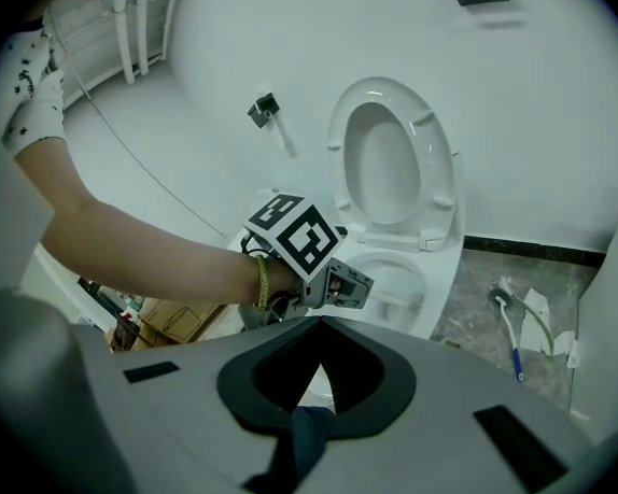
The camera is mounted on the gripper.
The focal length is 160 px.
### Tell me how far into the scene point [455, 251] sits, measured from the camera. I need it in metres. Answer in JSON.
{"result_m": 0.330}

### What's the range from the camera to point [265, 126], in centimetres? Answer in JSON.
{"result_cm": 90.8}

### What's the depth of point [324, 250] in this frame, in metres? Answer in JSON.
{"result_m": 0.167}

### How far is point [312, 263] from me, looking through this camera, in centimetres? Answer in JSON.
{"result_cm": 16.1}

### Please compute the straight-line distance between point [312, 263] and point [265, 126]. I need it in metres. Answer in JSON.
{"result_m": 1.141}

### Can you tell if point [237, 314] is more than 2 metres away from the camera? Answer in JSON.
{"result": false}

